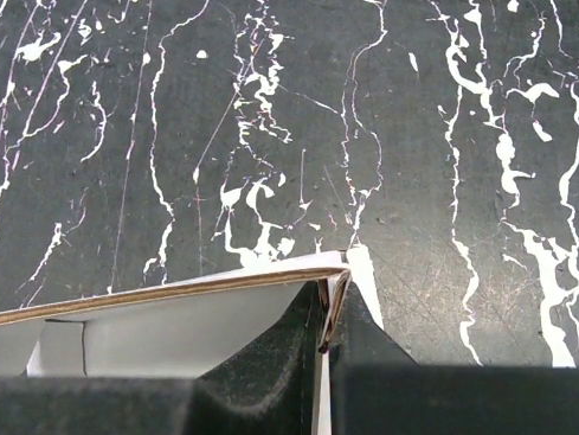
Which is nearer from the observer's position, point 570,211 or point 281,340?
point 281,340

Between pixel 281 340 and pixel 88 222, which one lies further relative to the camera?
pixel 88 222

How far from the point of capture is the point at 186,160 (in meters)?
0.245

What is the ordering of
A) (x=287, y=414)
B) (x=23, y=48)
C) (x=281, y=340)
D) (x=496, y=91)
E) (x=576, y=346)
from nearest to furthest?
(x=287, y=414) < (x=281, y=340) < (x=576, y=346) < (x=496, y=91) < (x=23, y=48)

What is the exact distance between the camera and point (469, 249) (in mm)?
219

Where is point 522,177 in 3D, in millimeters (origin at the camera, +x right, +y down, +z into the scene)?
(107, -19, 224)

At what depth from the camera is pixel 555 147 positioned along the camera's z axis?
22.5cm

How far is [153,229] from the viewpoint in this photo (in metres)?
0.238

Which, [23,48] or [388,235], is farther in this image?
[23,48]

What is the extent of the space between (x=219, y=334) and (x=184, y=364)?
0.059 ft

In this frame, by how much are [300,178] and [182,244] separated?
0.196 feet

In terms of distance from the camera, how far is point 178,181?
0.243 meters

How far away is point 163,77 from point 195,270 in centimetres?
9.6

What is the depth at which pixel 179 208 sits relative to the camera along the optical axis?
0.240 meters

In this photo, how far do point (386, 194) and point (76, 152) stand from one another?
145mm

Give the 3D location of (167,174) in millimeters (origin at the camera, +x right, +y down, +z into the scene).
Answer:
(-55, -19, 244)

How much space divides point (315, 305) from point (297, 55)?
0.530 ft

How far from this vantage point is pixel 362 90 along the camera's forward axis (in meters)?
0.243

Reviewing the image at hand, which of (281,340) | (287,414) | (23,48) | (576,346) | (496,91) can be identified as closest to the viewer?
(287,414)

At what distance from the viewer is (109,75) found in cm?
26.0

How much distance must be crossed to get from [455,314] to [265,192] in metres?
0.100

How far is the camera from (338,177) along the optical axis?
23.4 centimetres

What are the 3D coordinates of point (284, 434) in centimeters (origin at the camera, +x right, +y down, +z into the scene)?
(-0.1, 2.9, 6.8)
